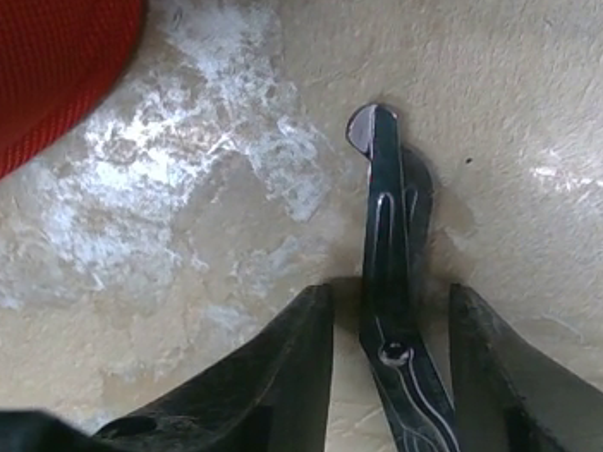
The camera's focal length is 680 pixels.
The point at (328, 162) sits 141 millimetres from the camera.
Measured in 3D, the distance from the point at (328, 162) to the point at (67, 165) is 56 millimetres.
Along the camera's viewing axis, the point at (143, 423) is 78 millimetres out.
